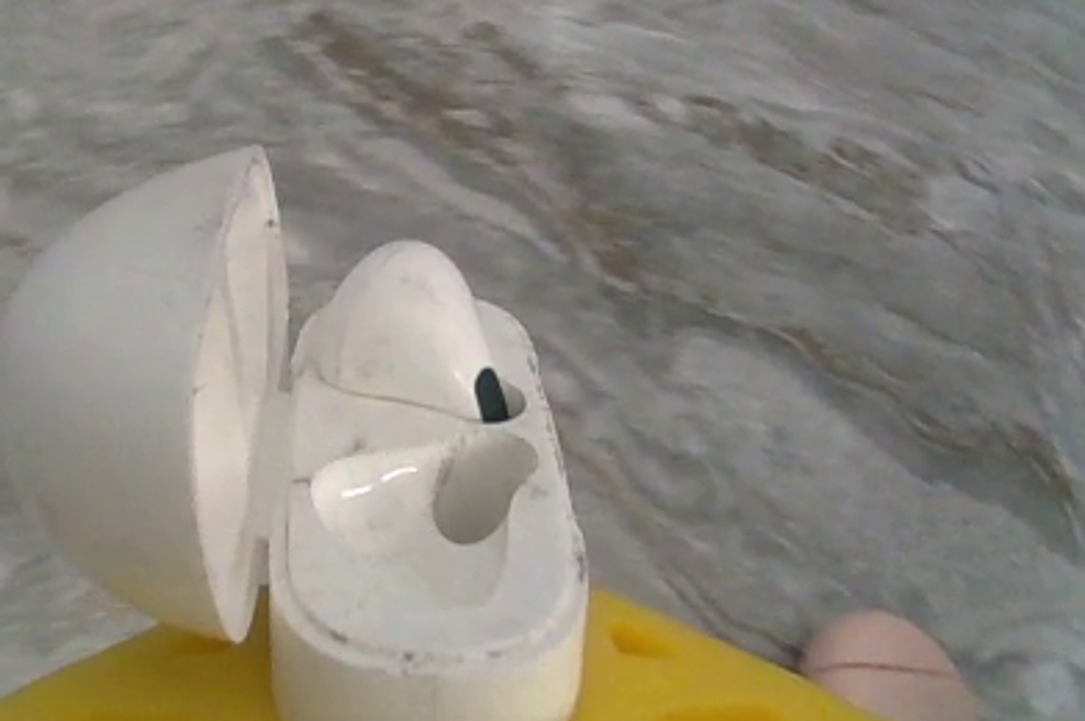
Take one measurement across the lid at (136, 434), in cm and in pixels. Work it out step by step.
Physical size ≈ 3.0 cm
Opposite edges: (126, 601), (153, 178)
Apparent size = √((153 - 126)² + (601 - 178)²) = 424 px
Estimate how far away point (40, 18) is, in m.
0.311
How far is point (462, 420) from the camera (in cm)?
7.9
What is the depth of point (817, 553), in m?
0.318
